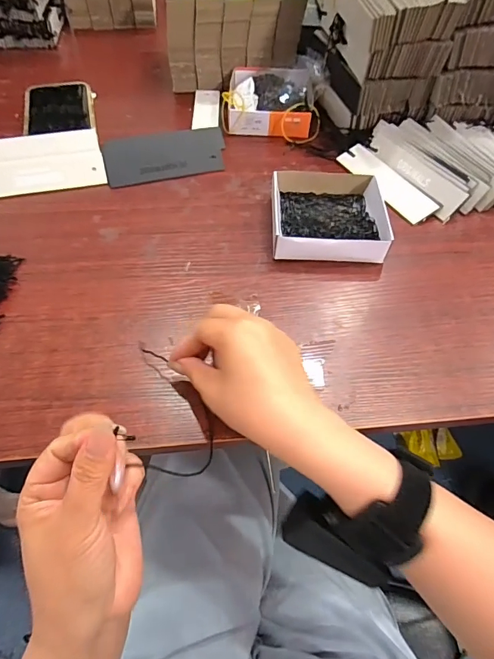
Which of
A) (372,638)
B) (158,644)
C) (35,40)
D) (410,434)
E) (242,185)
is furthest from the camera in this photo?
(410,434)

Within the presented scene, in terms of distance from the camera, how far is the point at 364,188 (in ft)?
1.383

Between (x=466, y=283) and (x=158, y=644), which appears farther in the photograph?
(x=466, y=283)

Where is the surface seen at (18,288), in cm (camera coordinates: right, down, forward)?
(-19.8, -3.5, 34.6)

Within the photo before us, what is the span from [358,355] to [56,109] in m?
0.659

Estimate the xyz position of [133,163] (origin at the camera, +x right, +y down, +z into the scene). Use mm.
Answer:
(-126, -183, 449)

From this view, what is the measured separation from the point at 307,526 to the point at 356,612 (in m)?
0.175

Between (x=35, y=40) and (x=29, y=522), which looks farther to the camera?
(x=35, y=40)

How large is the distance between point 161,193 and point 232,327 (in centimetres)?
25.1

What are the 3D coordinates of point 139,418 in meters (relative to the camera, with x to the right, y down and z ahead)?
(-0.076, 0.063, 0.282)

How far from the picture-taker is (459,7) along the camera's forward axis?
39.6cm

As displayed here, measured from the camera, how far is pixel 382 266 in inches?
14.84

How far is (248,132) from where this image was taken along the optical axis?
48.9 centimetres

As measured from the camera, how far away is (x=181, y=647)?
31.3cm

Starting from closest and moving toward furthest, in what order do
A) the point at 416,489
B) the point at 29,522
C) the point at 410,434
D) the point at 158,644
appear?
1. the point at 29,522
2. the point at 416,489
3. the point at 158,644
4. the point at 410,434

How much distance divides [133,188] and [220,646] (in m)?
0.437

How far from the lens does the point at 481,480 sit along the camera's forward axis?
3.137ft

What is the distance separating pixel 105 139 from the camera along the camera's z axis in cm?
47.6

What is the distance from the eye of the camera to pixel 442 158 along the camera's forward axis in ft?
1.447

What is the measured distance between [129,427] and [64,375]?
0.071 m

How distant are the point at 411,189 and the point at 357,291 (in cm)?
15.2

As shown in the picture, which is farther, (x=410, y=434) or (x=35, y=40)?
(x=410, y=434)

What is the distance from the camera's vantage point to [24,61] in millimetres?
586
